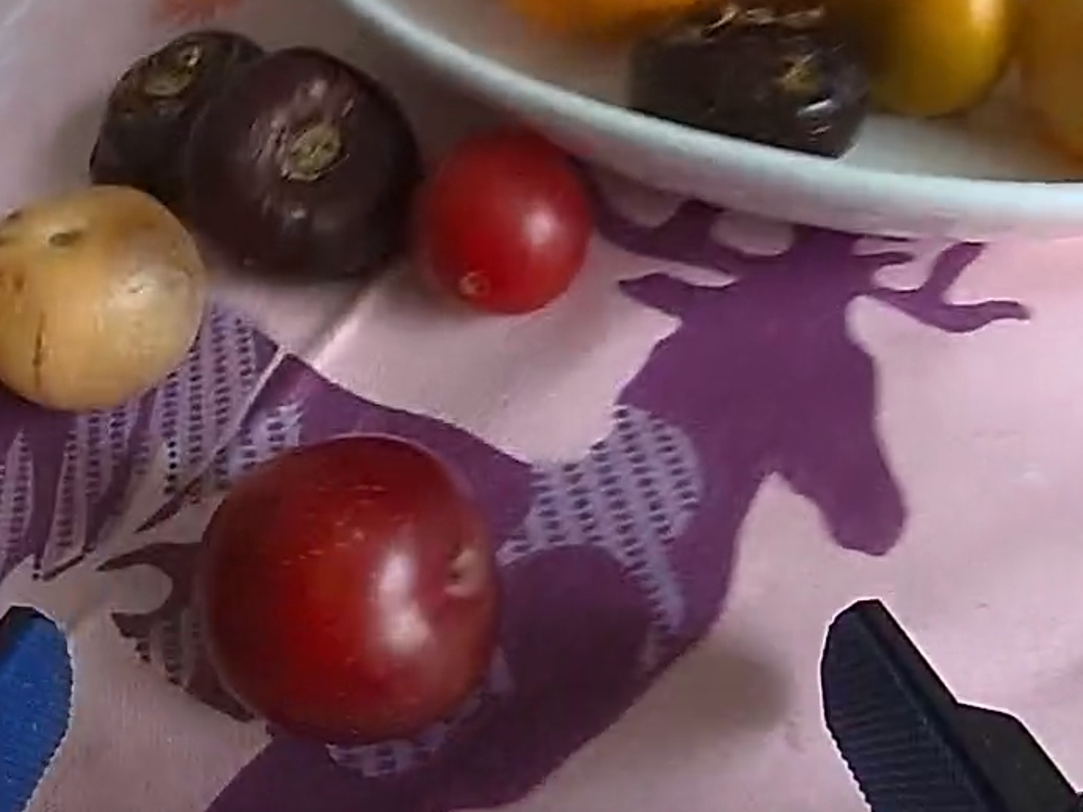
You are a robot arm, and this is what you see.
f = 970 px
Input: If the camera rolled a full turn around its lens axis, which side of the image would the red plum be on, right or left?
Options: left | right
Output: left
Input: If this photo were mirrored left to right, would the red plum end up on the right half?
Options: yes | no
Output: yes
Input: Would the tan streaked fruit at (86, 298) have to shift right in the image to move horizontally toward the small tomato at (502, 217)?
Options: yes | no
Output: yes
Input: Which direction, right or left, is a sideways-moving arm going if it passes over the tan streaked fruit at (86, 298) before the small tomato at (502, 217)?
Options: right | left
Output: right
